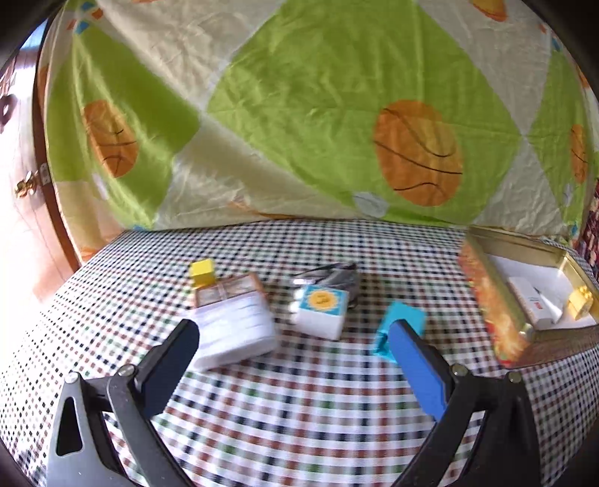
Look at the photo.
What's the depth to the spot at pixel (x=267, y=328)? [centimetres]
About 17.1 centimetres.
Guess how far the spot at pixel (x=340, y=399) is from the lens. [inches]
About 5.5 inches.
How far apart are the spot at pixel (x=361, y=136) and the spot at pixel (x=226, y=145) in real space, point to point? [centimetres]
About 19.7 centimetres.
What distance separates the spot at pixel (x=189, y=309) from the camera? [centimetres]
About 22.2 centimetres.
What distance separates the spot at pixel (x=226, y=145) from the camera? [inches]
About 12.2 inches.
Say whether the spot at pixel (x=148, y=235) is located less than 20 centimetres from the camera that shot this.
No.
